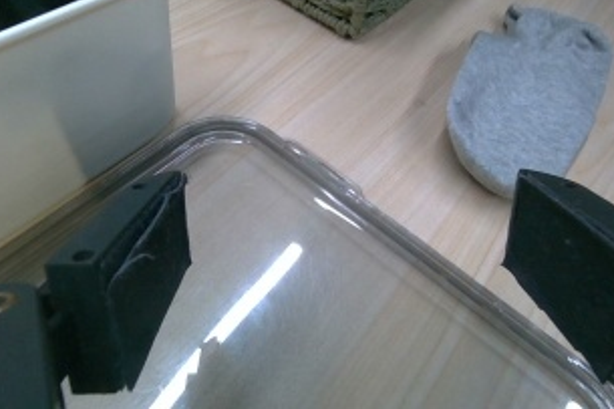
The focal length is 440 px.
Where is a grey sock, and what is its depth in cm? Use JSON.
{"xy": [532, 91], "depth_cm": 22.9}
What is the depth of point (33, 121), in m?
0.127
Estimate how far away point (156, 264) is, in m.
0.079
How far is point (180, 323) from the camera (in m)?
0.144
